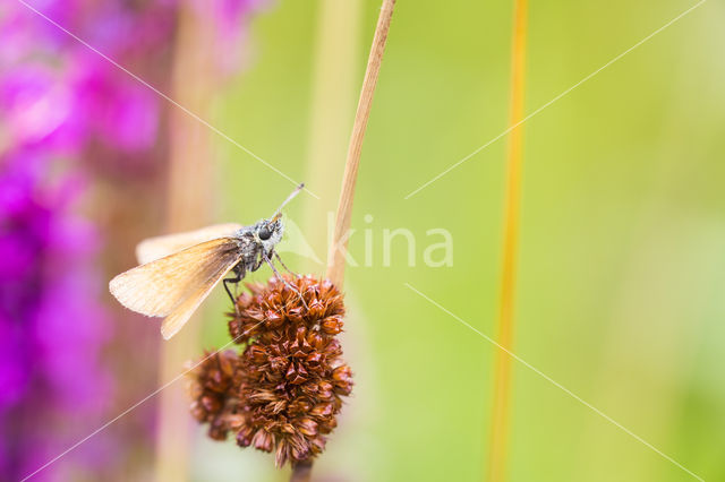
(1) please estimate depth for the butterfly
Round it. Tell me briefly.
Solution: It's roughly 0.09 meters from the lens.
(2) If I'm looking through this camera, how far away is the spot at pixel (619, 307)? Round it. Tell me briefly.
Solution: About 0.13 meters.
(3) Find the distance between the brown seed pod and the camera. Round it. Tell me briefly.
Solution: Its depth is about 0.08 meters.
(4) What's the distance from my viewpoint to the spot at pixel (99, 194)? Round it. Tell me briefly.
Solution: I'd estimate 0.10 meters.
(5) Find the depth of the spot at pixel (37, 42). Round it. Tell me briefly.
Solution: Its depth is about 0.10 meters.
(6) What's the z-distance of the spot at pixel (50, 136) from the camera? Round it. Tell me briefly.
Solution: Close to 0.09 meters.
(7) Work out how far the brown seed pod at (283, 369) is from the butterfly at (197, 268). Round it. Tell me briefly.
Solution: I'd say 0.02 meters.
